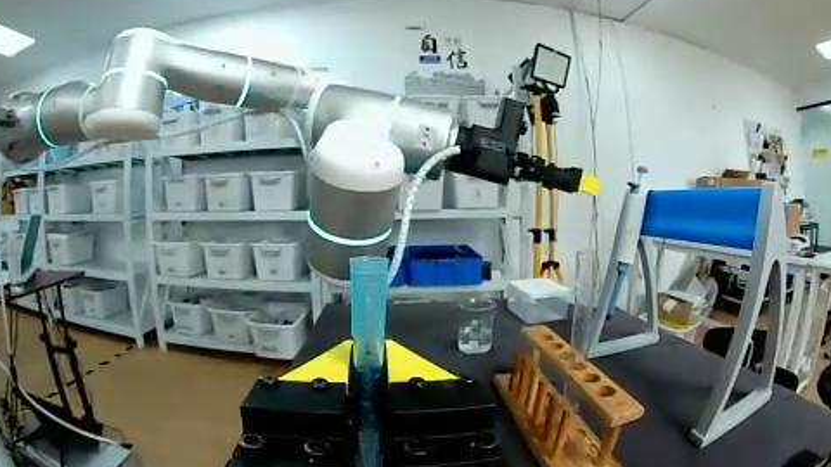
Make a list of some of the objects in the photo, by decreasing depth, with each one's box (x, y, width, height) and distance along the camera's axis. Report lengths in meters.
1. white storage bin: [78, 282, 50, 36], 2.234 m
2. white storage bin: [45, 183, 47, 31], 2.172 m
3. white storage bin: [47, 232, 46, 34], 2.164 m
4. white storage bin: [163, 176, 43, 35], 2.144 m
5. white storage bin: [204, 173, 49, 38], 2.133 m
6. white storage bin: [168, 297, 43, 39], 2.131 m
7. white storage bin: [249, 171, 56, 40], 2.097 m
8. white storage bin: [203, 239, 50, 41], 2.095 m
9. white storage bin: [251, 239, 54, 41], 2.086 m
10. white storage bin: [242, 112, 52, 30], 2.079 m
11. white storage bin: [156, 240, 50, 38], 2.070 m
12. white storage bin: [208, 301, 43, 45], 2.069 m
13. white storage bin: [448, 173, 52, 36], 1.954 m
14. white storage bin: [398, 176, 45, 35], 1.946 m
15. white storage bin: [248, 304, 60, 56], 1.932 m
16. blue plastic bin: [403, 244, 82, 43], 1.924 m

